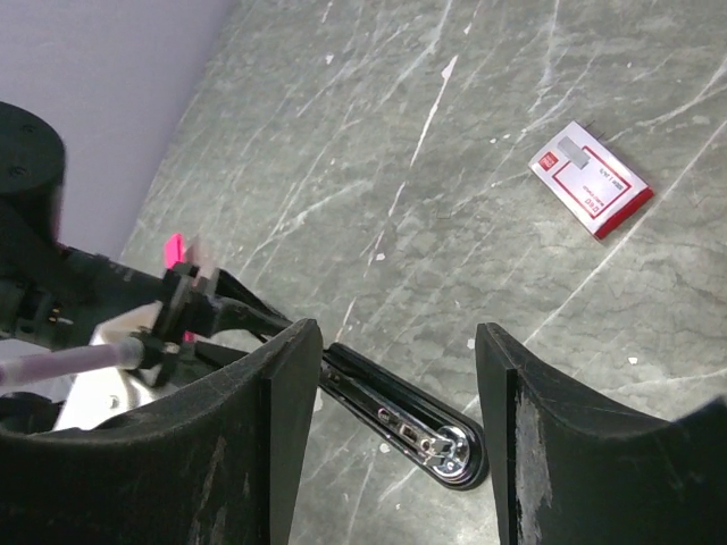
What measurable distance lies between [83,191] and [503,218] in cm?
63.7

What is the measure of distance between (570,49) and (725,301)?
0.197 meters

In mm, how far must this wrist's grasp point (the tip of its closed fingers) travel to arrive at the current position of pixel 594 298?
164

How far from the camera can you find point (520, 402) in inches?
3.32

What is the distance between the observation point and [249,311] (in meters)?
0.320

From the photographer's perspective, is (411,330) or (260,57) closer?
(411,330)

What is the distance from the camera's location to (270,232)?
50.5cm

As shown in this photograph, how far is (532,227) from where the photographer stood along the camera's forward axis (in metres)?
0.302

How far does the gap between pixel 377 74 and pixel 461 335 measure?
27.3cm

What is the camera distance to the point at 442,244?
0.348 m

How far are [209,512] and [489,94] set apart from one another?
35.0 cm

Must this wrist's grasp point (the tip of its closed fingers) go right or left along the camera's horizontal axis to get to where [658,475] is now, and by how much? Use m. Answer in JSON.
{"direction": "right", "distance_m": 0.016}

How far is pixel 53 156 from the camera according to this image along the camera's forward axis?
0.241 metres

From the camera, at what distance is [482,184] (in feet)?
1.114

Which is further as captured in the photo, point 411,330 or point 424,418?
point 411,330

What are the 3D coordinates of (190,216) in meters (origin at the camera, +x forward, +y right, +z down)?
(0.642, -0.214, -0.070)

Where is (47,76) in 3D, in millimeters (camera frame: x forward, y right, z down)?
(674, -403, -252)

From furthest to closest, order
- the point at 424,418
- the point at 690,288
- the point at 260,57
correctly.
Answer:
the point at 260,57, the point at 424,418, the point at 690,288

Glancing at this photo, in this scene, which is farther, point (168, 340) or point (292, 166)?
point (292, 166)

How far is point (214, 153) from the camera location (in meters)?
0.651

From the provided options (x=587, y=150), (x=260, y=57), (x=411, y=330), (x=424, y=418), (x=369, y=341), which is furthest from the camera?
(x=260, y=57)

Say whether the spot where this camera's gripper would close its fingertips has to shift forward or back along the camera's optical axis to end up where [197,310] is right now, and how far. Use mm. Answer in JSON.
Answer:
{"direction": "forward", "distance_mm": 129}

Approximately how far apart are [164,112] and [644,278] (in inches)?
28.74

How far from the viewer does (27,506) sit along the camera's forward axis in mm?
46

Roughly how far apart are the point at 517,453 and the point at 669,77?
0.276 metres

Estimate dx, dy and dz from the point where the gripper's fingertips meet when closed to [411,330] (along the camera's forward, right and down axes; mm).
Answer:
(196, 24, 23)

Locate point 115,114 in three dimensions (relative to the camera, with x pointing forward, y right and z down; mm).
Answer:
(730, -347, -224)
